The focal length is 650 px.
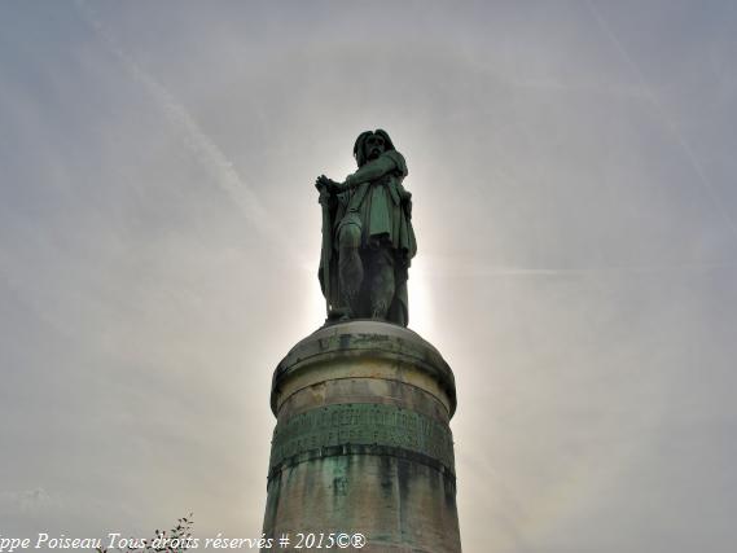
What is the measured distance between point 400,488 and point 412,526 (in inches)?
16.8

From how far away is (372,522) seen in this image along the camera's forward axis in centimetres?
695

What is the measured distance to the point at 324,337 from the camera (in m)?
8.71

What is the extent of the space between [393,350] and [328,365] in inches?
34.4

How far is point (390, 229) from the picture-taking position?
10335 mm

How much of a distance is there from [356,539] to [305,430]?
159cm

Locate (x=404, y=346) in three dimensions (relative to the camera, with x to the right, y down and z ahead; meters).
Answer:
(0.48, 0.92, 8.53)

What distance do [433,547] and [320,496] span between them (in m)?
1.35

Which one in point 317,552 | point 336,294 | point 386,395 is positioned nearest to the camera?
point 317,552

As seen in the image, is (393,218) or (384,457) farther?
(393,218)

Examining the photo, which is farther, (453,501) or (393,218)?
(393,218)

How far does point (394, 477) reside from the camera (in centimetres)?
736

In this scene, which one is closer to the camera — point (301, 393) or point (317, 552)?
point (317, 552)

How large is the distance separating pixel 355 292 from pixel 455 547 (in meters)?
4.07

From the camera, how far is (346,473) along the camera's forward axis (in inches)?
289

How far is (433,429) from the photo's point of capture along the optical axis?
817cm

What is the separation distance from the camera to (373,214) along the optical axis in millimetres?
10453

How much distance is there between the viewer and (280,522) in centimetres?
732

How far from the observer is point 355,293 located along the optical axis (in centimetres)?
1009

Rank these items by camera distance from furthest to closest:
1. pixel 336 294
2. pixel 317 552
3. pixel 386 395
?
pixel 336 294 > pixel 386 395 > pixel 317 552

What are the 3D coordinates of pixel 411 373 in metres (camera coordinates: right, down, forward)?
(0.56, 1.27, 8.48)

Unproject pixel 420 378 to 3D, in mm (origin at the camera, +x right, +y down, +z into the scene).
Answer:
(683, 1350, 8545)

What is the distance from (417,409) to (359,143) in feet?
19.2
